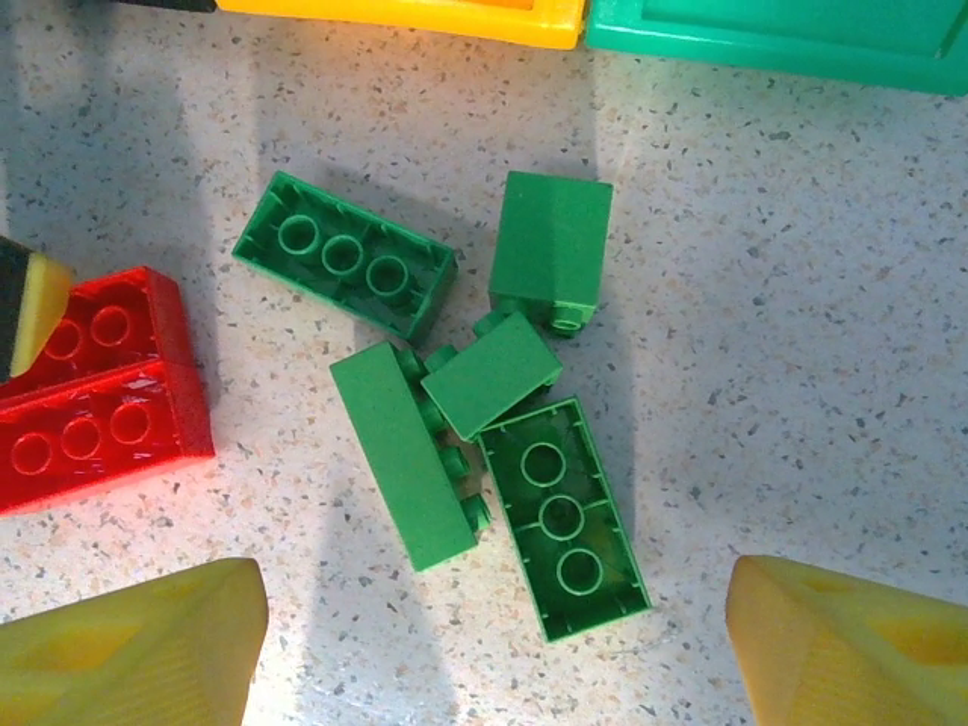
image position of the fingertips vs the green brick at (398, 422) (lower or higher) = lower
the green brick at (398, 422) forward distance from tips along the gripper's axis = 74 mm
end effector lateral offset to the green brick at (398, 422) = 26 mm left
